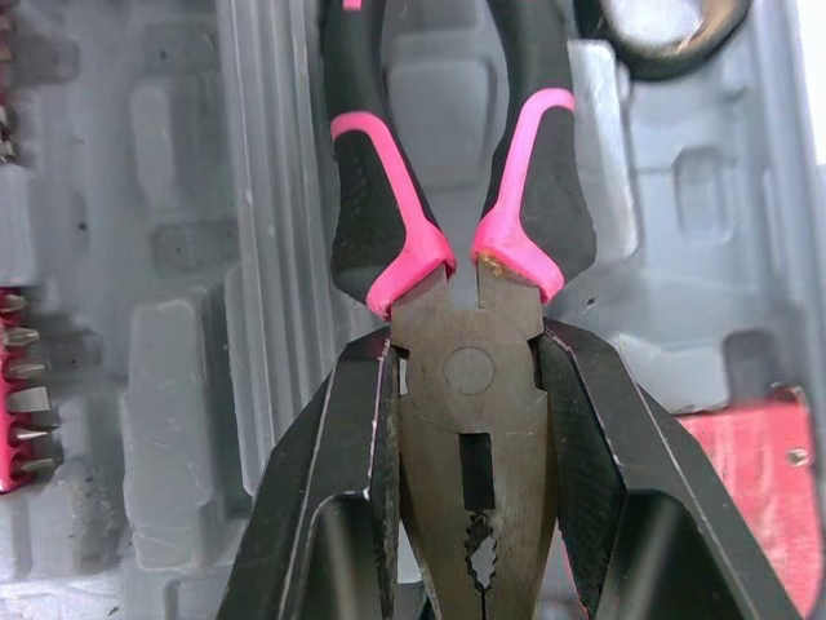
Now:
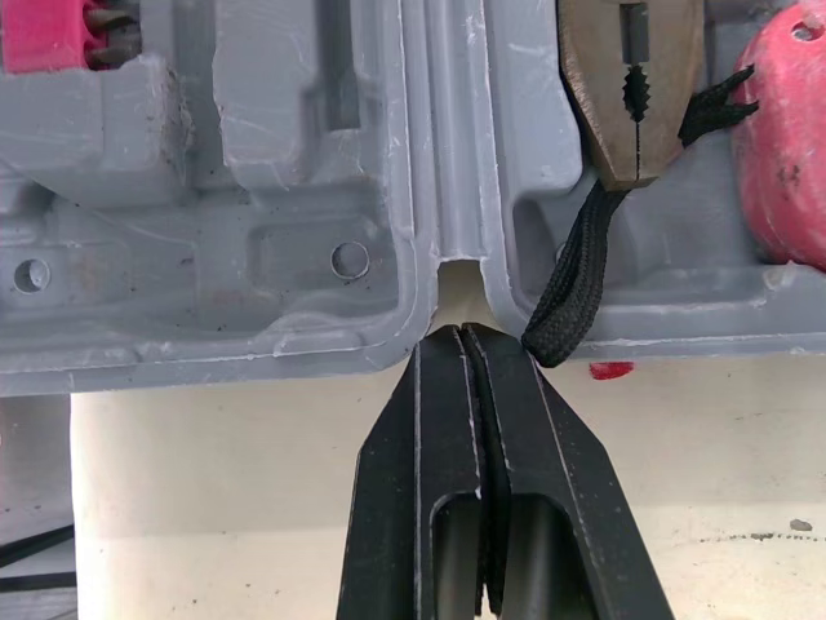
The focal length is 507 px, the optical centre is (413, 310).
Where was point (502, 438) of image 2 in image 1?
on the gripper
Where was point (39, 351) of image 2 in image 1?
out of view
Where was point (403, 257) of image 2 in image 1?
out of view
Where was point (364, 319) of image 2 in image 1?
out of view
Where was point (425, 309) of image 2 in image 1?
out of view
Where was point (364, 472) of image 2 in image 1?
on the gripper
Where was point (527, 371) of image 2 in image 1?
on the gripper
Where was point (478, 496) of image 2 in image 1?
on the gripper
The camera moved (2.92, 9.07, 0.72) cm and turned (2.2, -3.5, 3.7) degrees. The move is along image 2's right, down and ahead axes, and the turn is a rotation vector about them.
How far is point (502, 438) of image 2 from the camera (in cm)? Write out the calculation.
Match in image 1: it moves with the camera, so can't triangulate
Estimated depth ≈ 6.3 cm
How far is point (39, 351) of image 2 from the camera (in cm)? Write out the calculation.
Match in image 1: out of view, so can't triangulate
Estimated depth ≈ 10.2 cm
